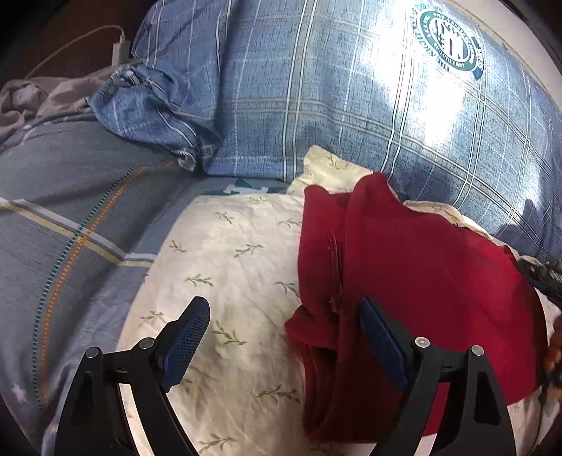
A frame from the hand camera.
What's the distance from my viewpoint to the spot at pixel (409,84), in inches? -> 7.8
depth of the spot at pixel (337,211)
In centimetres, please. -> 18.8
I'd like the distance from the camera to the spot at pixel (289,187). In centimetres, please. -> 27.8
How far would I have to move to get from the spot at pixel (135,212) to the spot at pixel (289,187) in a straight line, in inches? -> 7.5
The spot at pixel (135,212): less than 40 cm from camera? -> Yes
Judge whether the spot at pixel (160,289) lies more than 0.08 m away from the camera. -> Yes
